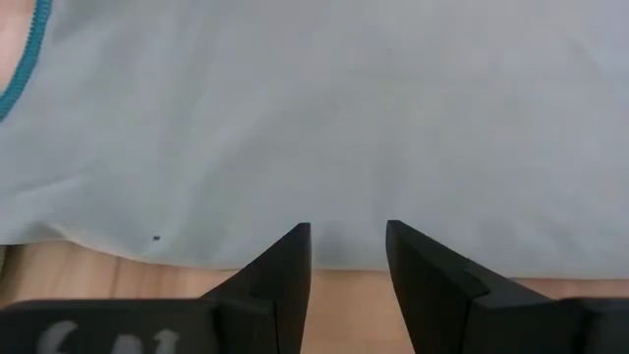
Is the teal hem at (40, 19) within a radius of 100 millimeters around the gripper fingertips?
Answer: No.
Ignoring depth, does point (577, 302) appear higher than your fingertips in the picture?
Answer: No.
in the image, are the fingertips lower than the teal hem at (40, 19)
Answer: Yes.
